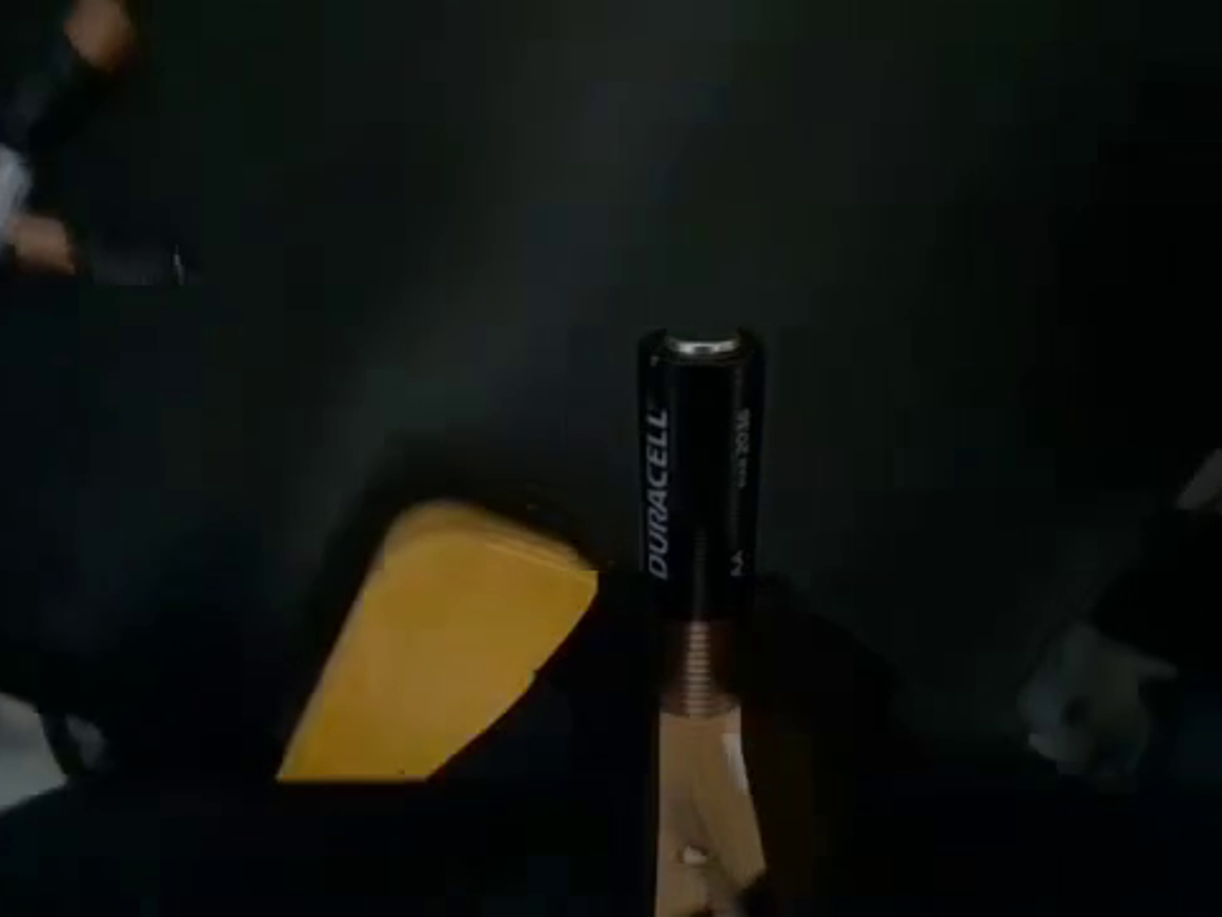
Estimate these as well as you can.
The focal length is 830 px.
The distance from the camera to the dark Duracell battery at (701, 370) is 9 centimeters.
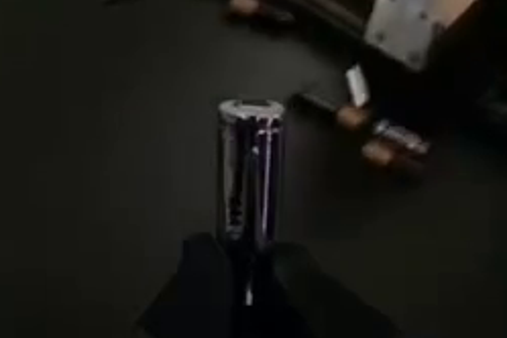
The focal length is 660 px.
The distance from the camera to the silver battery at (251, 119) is 10 centimeters.
